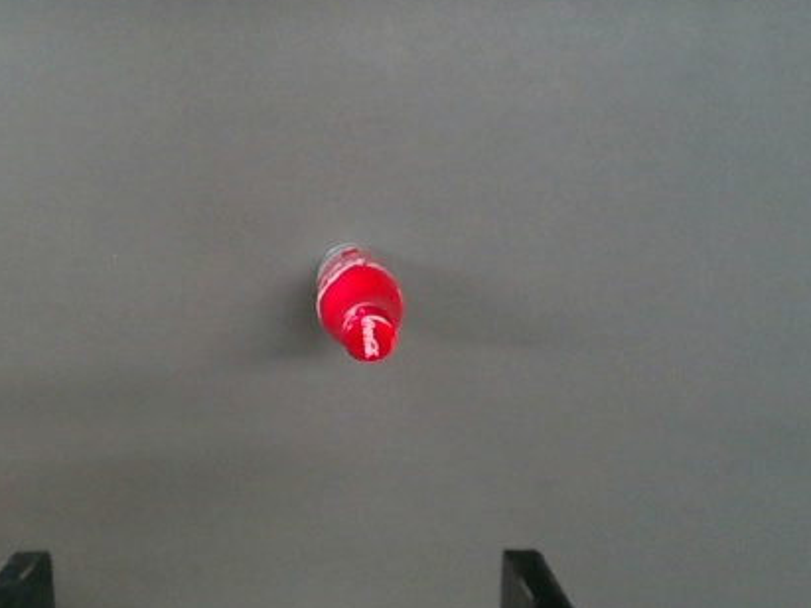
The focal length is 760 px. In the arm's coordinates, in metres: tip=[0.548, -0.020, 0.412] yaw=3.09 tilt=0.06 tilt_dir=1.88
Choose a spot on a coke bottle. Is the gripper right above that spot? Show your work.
Coke bottle: at (362, 310)
Spot straight below the gripper: (295, 272)
Offset right in the picture ≈ 0.038 m
Offset up in the picture ≈ 0.003 m
Picture right, in the arm's axes = (cos(yaw), sin(yaw)) = (cos(3.09), sin(3.09)) = (-0.999, 0.052)
Picture up, in the arm's axes = (-sin(yaw), cos(yaw)) = (-0.052, -0.999)
Move = offset right × picture right + offset up × picture up = 0.038 × (-0.999, 0.052) + 0.003 × (-0.052, -0.999) = (-0.038, -0.001) m
Target = tip + move = (0.548, -0.020) + (-0.038, -0.001) = (0.510, -0.021) m
Length of the move = √((-0.038)² + (-0.001)²) = 0.038 m
Lined up (within 0.02 m)? 0.038 ≥ 0.02, so no
